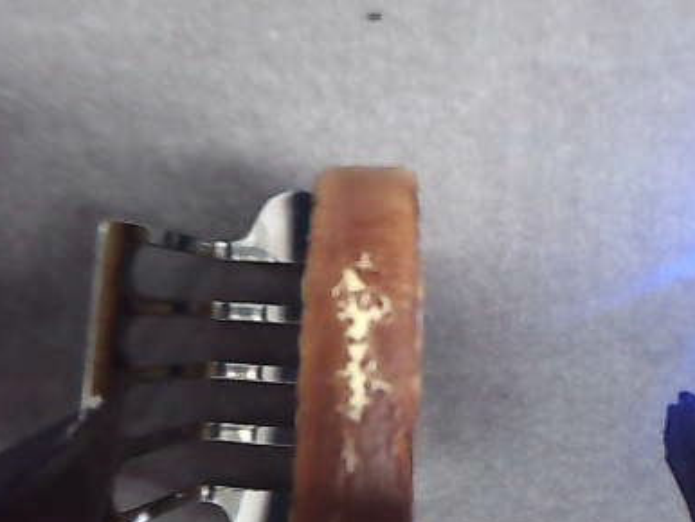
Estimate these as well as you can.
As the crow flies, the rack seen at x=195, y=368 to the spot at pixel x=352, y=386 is 6 inches.
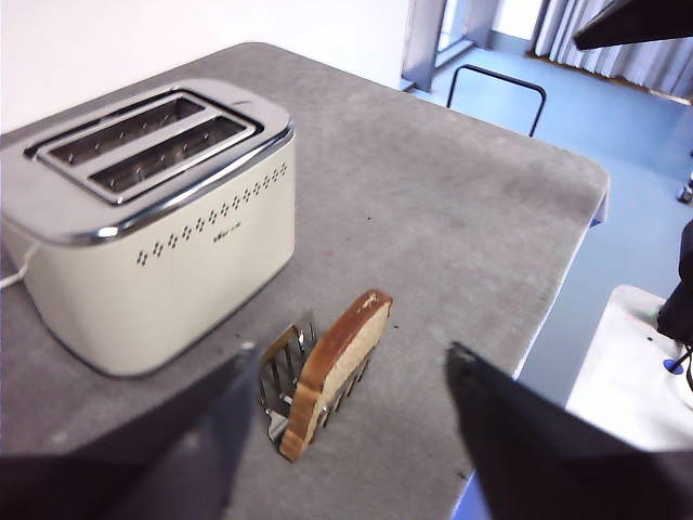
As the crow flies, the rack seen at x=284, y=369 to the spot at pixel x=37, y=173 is 10 inches.
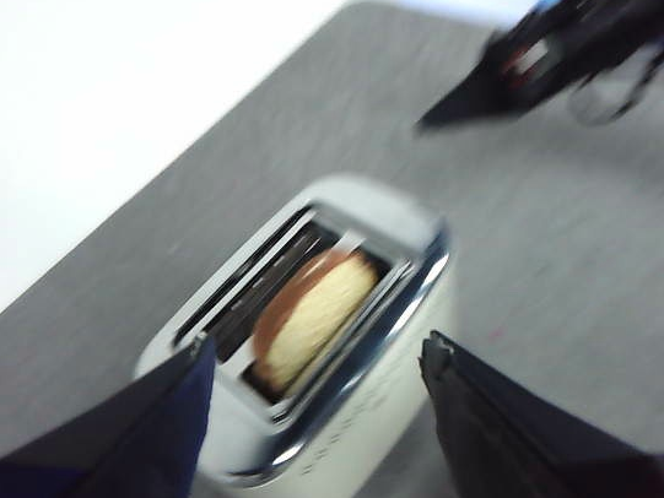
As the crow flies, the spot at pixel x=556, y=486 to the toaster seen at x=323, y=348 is 13 inches.
